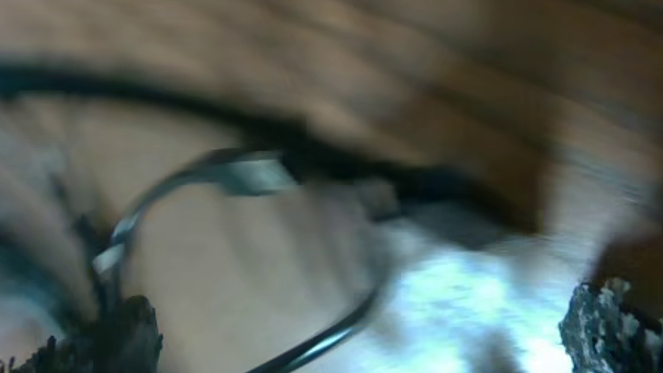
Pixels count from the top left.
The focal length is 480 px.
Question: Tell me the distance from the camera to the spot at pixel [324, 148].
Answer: Close to 5.0 in.

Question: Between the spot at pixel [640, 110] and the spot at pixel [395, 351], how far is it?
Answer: Around 3.3 in.

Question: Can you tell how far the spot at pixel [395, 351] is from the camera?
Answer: Estimated at 5.1 in.

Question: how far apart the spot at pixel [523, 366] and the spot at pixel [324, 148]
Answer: roughly 2.8 in

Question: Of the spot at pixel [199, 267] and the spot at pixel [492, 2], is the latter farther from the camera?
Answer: No.

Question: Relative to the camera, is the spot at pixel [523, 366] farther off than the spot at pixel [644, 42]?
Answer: Yes.

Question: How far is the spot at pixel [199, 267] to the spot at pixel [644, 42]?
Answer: 5.7 in or so.

